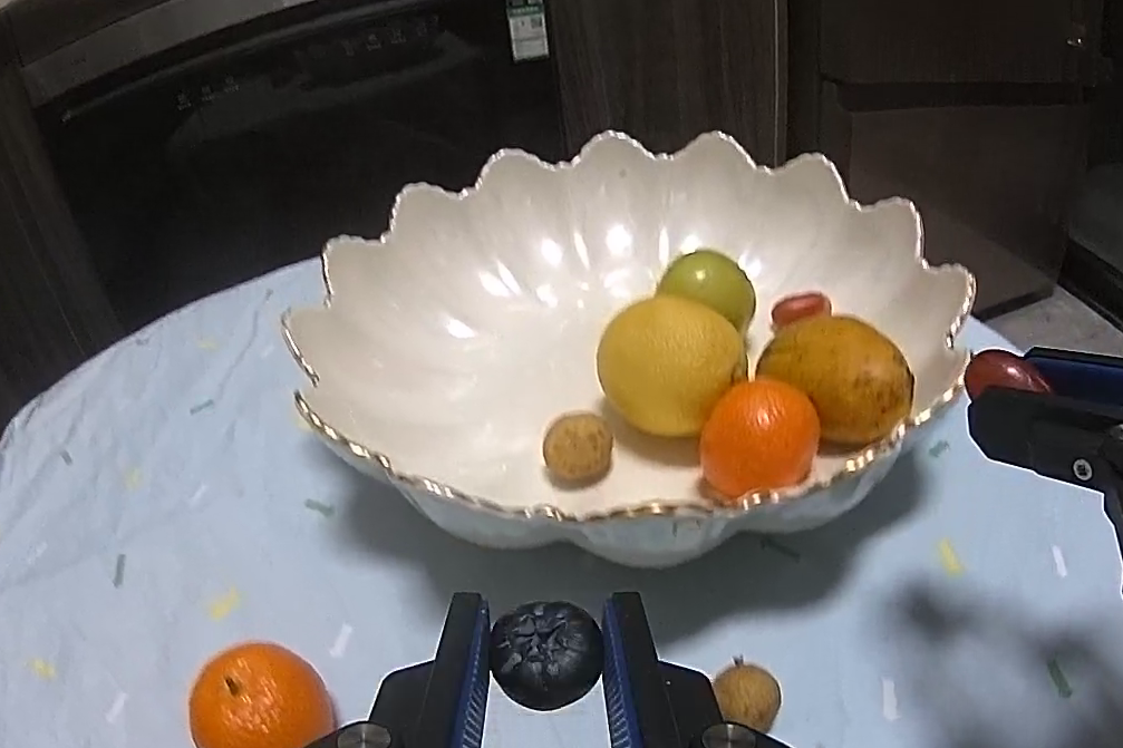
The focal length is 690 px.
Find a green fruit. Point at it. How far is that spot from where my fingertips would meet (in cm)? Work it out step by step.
Where the fingertips would meet: at (543, 615), depth ≈ 13.1 cm
Green fruit: at (706, 284), depth ≈ 28.4 cm
Ahead = object depth − fingertip depth = 28.4 − 13.1 = 15.3 cm
Right of the fingertips ≈ 7.0 cm
Down from the fingertips ≈ -10.0 cm
Total distance = √(ahead² + right² + down²) = √(15.3² + 7.0² + (-10.0)²) = 19.6 cm
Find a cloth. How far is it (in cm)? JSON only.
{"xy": [129, 530], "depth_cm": 27.7}
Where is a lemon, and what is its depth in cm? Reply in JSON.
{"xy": [670, 368], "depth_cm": 24.2}
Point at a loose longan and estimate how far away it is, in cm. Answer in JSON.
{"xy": [745, 693], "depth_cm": 17.9}
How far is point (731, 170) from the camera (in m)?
0.354
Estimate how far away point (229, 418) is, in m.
0.332
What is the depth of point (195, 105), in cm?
60.8
